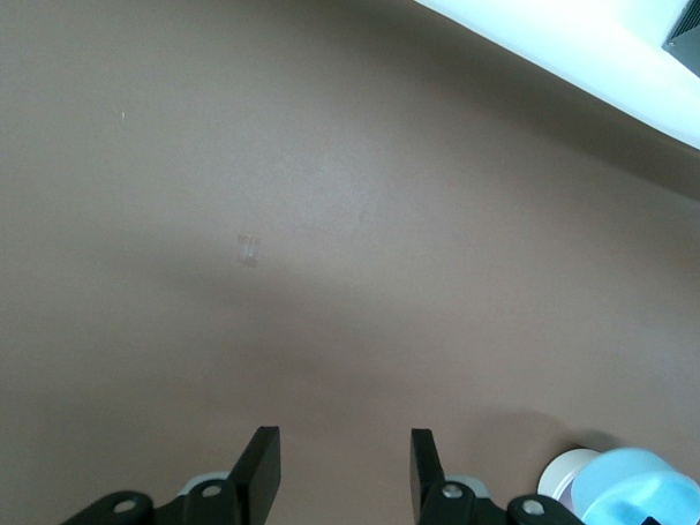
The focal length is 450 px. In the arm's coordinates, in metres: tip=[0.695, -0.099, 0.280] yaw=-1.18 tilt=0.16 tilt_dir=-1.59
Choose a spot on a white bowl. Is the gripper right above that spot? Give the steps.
White bowl: pixel (565, 477)
Spot straight below the gripper: (319, 301)
Gap right in the picture ≈ 0.251 m
Gap up in the picture ≈ -0.193 m
Picture right, in the arm's axes = (cos(yaw), sin(yaw)) = (cos(-1.18), sin(-1.18)) = (0.381, -0.925)
Picture up, in the arm's axes = (-sin(yaw), cos(yaw)) = (0.925, 0.381)
Move = gap right × picture right + gap up × picture up = 0.251 × (0.381, -0.925) + (-0.193) × (0.925, 0.381) = (-0.083, -0.306) m
Goal = tip + move = (0.695, -0.099) + (-0.083, -0.306) = (0.612, -0.405) m
Length of the move = √((-0.083)² + (-0.306)²) = 0.317 m
Lined up (within 0.02 m)? 0.317 ≥ 0.02, so no
